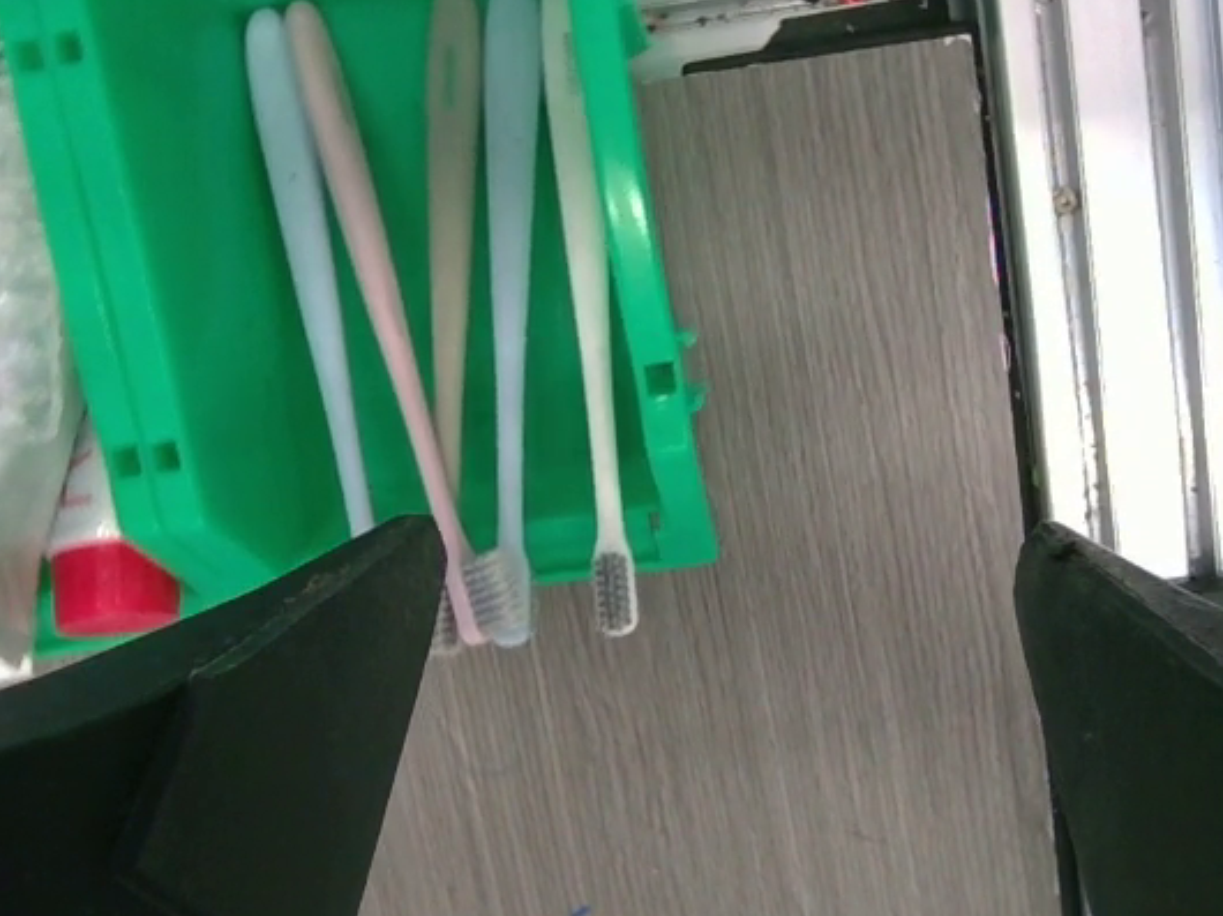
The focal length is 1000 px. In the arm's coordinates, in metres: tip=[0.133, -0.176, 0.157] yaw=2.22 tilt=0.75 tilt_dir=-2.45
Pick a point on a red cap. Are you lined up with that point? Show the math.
Red cap: pixel (116, 596)
Spot straight below the gripper: (749, 423)
Error right in the picture: about -0.152 m
Error up in the picture: about -0.033 m
Picture right, in the arm's axes = (cos(yaw), sin(yaw)) = (cos(2.22), sin(2.22)) = (-0.605, 0.797)
Picture up, in the arm's axes = (-sin(yaw), cos(yaw)) = (-0.797, -0.605)
Move = error right * picture right + error up * picture up = -0.152 * (-0.605, 0.797) + (-0.033) * (-0.797, -0.605) = (0.118, -0.101) m
Target = tip + move = (0.133, -0.176) + (0.118, -0.101) = (0.251, -0.277) m
Length of the move = sqrt(0.118^2 + (-0.101)^2) = 0.155 m
Lined up (within 0.02 m)? 0.155 >= 0.02, so no
